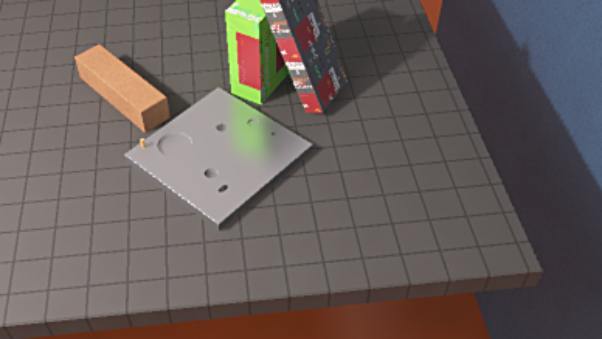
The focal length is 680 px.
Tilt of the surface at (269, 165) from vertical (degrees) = 90°
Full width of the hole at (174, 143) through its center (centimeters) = 4.0 cm
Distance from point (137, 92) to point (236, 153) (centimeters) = 14.7 cm
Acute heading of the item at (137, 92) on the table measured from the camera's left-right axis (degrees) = 45°
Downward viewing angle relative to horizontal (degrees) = 48°
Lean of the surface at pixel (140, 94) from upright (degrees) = 90°
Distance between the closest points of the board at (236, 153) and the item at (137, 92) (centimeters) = 1.5 cm
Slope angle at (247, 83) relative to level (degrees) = 90°
